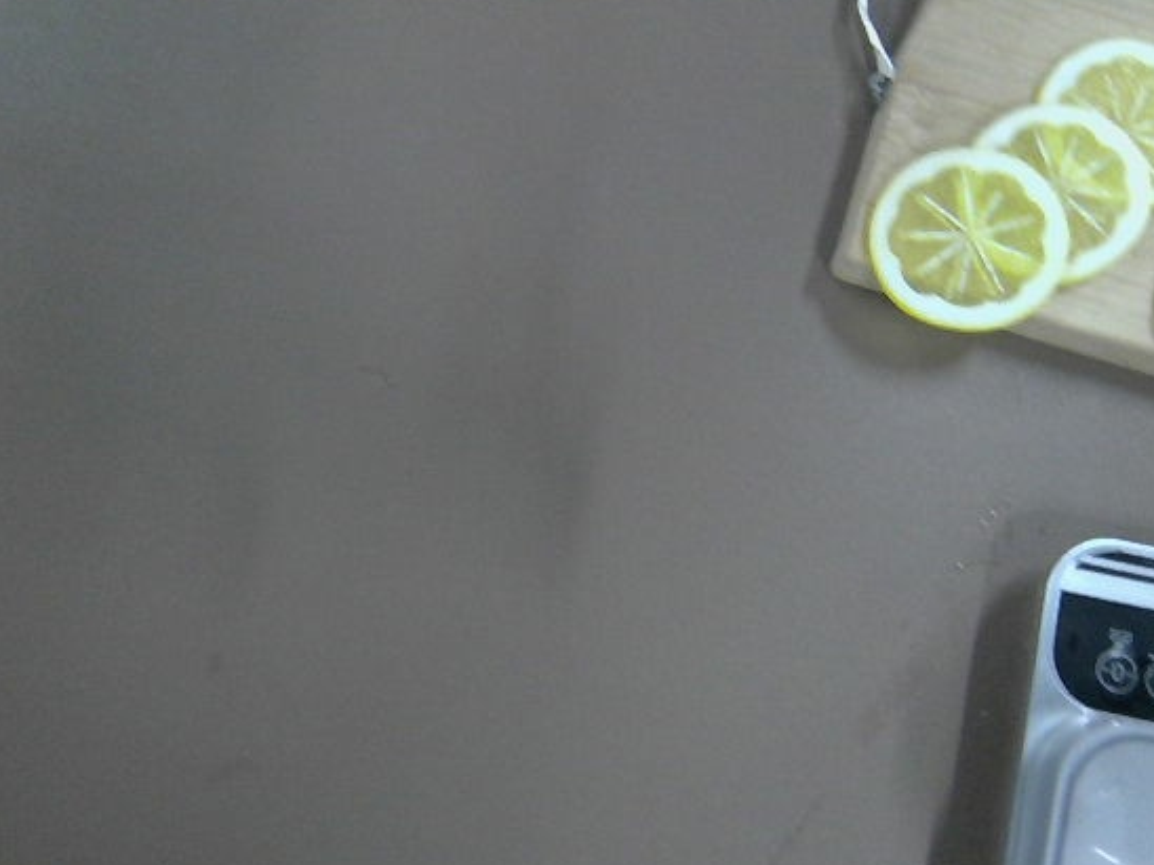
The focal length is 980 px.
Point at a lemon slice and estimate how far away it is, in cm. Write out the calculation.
Position in the image: (971, 238)
Edges: (871, 228), (1066, 250)
Span in the image = sqrt((1066 - 871)^2 + (250 - 228)^2) = 196 px
True span ≈ 5.8 cm
Distance from the camera = focal length * true span / span in the image = 980 * 5.8 / 196 = 29.0 cm
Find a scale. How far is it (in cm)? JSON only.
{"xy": [1133, 847], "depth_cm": 25.6}
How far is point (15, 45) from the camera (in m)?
0.32
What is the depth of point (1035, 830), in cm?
26.0
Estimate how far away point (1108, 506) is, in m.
0.31
